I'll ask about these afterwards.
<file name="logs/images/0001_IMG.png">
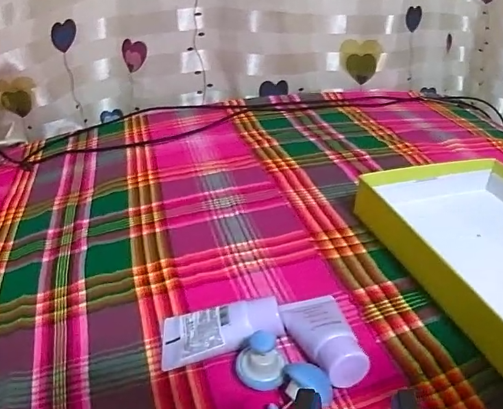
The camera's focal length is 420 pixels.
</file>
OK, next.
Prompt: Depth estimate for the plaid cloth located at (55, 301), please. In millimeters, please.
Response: Around 266 millimetres

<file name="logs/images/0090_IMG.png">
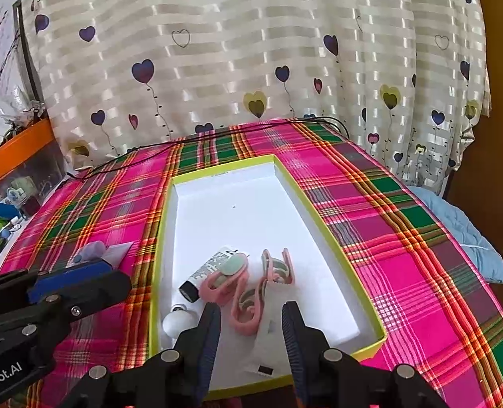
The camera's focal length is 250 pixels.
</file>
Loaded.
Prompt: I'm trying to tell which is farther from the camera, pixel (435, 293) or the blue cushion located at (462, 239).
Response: The blue cushion located at (462, 239)

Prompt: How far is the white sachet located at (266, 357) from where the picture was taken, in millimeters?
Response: Around 146 millimetres

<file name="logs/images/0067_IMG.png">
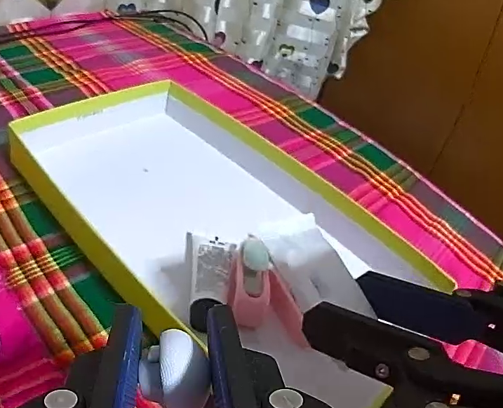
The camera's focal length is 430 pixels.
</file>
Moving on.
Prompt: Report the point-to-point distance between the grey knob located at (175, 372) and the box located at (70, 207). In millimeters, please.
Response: Around 155 millimetres

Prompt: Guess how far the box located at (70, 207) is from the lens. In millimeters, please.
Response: Around 223 millimetres

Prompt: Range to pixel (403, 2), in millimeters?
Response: Around 954 millimetres

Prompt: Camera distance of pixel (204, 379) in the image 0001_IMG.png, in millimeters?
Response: Around 207 millimetres

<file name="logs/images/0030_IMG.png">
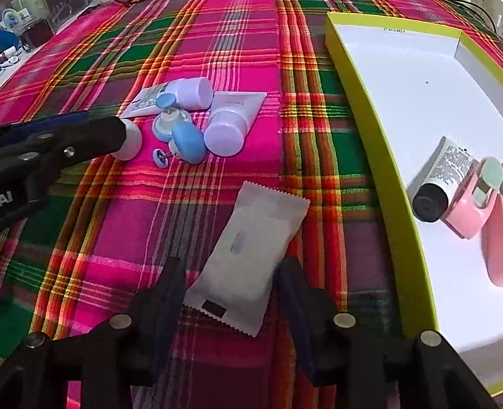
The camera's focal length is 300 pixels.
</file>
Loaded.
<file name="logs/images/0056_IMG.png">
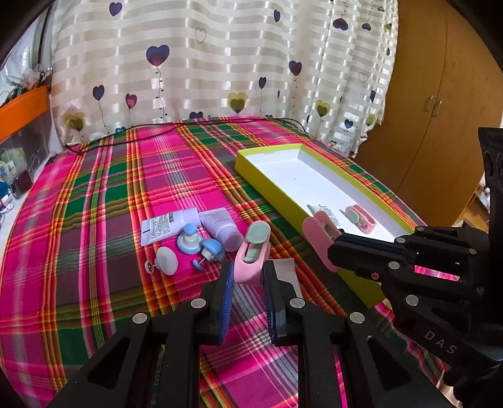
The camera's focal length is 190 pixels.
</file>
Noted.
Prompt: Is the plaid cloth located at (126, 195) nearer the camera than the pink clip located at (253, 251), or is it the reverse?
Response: The pink clip

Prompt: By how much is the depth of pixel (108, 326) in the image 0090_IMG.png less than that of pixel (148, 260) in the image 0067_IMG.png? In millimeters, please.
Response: 63 millimetres

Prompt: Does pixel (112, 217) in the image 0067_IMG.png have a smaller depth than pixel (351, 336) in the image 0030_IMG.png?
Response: No

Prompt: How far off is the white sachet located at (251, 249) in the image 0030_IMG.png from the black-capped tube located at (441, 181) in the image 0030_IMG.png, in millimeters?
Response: Around 101 millimetres

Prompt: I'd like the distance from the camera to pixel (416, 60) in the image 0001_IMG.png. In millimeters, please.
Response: Around 651 millimetres

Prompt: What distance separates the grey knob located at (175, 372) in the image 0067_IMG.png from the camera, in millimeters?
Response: Around 98 millimetres

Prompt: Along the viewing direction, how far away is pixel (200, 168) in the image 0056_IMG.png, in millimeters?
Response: Around 305 millimetres

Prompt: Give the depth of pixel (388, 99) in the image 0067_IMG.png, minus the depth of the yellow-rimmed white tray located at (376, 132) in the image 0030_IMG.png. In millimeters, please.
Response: 960 millimetres

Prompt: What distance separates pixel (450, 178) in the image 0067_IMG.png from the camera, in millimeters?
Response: Around 1069 millimetres

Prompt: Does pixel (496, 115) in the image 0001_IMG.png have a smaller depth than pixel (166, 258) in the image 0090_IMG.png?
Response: No

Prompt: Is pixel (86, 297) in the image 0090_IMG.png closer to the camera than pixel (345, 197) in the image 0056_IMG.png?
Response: Yes

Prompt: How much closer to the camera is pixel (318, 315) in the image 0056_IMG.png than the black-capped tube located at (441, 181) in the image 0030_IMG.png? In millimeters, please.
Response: 57 millimetres

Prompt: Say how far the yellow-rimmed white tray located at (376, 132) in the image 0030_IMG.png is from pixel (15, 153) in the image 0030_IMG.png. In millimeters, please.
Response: Around 161 millimetres

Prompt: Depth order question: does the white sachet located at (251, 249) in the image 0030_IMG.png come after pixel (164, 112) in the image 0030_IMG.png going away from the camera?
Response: No

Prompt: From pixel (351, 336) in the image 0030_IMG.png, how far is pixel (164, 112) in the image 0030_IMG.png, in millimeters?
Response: Around 159 millimetres

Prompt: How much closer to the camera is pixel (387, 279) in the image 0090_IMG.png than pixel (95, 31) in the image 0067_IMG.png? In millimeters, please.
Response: 331 millimetres

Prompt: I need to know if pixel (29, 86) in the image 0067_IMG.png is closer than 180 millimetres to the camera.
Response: No

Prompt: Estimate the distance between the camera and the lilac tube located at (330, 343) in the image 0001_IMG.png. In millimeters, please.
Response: Around 195 millimetres

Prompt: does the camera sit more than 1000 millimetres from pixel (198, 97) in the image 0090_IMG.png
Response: No

